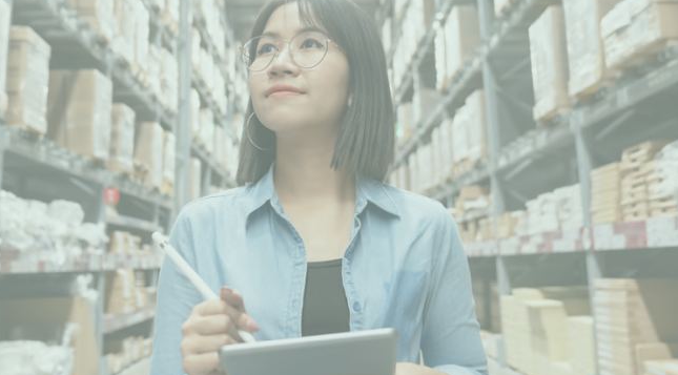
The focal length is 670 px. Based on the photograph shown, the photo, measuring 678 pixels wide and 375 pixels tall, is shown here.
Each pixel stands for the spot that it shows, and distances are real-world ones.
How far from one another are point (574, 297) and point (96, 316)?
12.0ft

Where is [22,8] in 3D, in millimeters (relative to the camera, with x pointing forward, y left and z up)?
(4316, 2033, 1149)

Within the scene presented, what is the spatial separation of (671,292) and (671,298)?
4 centimetres

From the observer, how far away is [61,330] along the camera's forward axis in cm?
436

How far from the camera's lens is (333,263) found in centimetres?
135

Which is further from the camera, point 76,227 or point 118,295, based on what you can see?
point 118,295

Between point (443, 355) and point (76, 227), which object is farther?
point (76, 227)

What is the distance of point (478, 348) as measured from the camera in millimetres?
1425

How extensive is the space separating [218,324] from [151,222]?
7097 mm

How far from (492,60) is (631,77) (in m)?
2.55

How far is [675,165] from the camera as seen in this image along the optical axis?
296 cm

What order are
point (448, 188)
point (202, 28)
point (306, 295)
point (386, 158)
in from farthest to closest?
1. point (202, 28)
2. point (448, 188)
3. point (386, 158)
4. point (306, 295)

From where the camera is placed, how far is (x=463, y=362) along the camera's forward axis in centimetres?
141

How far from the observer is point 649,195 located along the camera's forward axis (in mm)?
3270

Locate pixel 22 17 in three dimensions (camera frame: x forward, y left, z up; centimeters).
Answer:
(445, 209, 113)

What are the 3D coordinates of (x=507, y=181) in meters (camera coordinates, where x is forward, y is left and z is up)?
(6.91, -1.74, 0.07)

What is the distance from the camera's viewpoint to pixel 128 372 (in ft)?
18.9

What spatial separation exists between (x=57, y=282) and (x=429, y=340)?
461 cm

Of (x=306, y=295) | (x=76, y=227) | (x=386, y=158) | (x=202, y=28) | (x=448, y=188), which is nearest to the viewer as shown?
(x=306, y=295)

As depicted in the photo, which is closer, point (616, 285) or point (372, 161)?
point (372, 161)

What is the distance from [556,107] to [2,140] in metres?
3.25

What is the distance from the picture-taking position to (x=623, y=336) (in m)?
3.43

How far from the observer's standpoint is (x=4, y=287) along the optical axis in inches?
205
